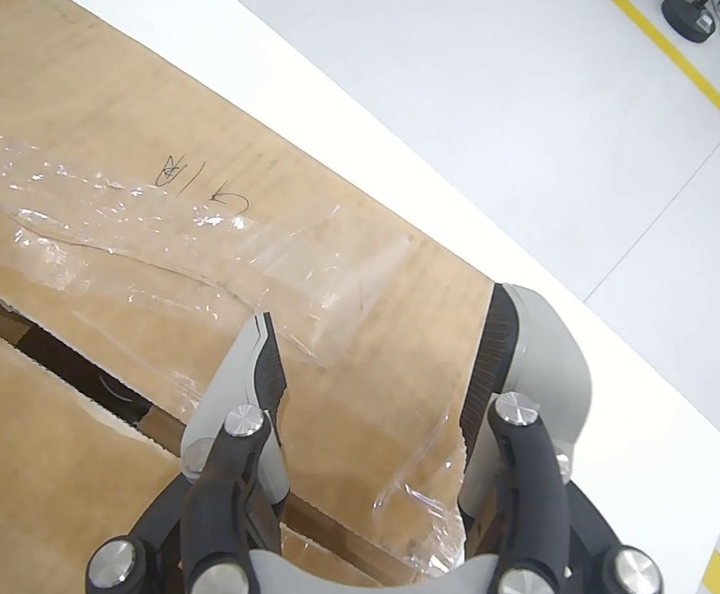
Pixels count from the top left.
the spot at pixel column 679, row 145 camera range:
55.4 in
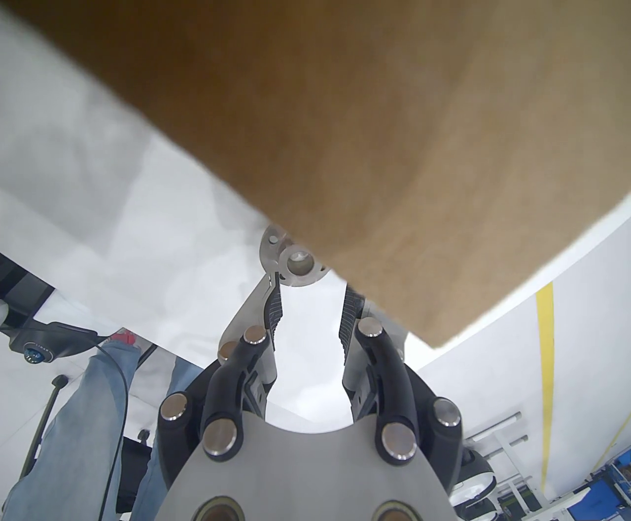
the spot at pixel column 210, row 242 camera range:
7.0 in
